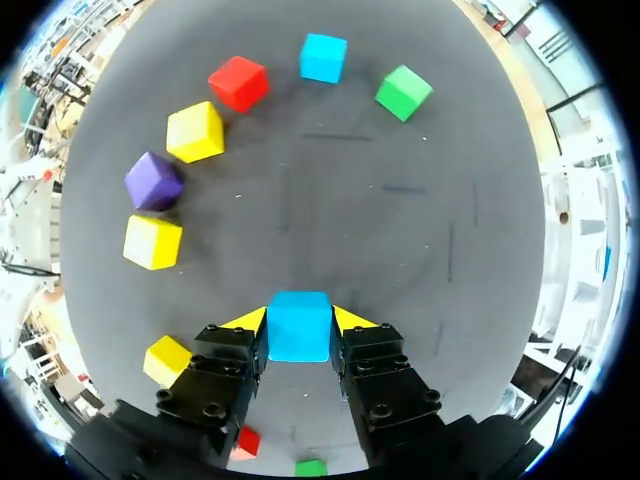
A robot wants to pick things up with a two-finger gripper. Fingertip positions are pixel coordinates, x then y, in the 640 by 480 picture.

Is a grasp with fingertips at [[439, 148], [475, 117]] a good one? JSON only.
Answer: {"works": false, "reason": "misses"}

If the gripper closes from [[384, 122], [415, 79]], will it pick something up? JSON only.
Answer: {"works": true}

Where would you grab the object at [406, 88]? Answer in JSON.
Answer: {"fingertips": [[374, 78], [426, 118]]}

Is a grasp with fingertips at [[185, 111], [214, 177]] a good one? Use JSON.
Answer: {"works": true}

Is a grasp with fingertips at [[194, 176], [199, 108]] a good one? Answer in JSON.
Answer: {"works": true}

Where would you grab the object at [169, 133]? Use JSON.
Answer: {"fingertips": [[191, 102], [209, 185]]}

